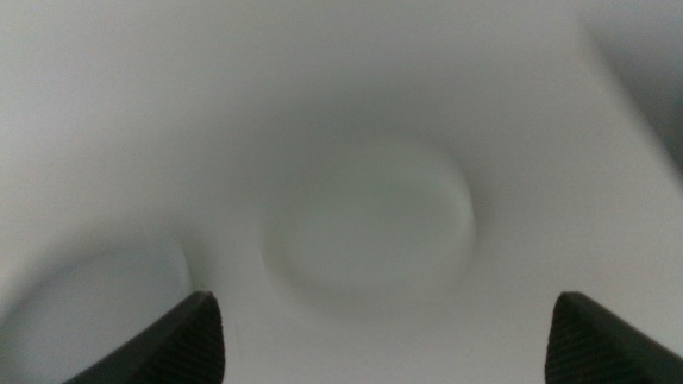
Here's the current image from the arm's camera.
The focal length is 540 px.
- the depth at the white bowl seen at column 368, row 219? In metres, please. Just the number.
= 0.495
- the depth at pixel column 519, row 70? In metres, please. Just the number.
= 0.608
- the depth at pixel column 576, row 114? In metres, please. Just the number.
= 0.529
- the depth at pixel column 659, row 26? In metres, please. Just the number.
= 0.610
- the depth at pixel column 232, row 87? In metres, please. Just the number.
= 0.632
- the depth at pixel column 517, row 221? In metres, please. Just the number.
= 0.454
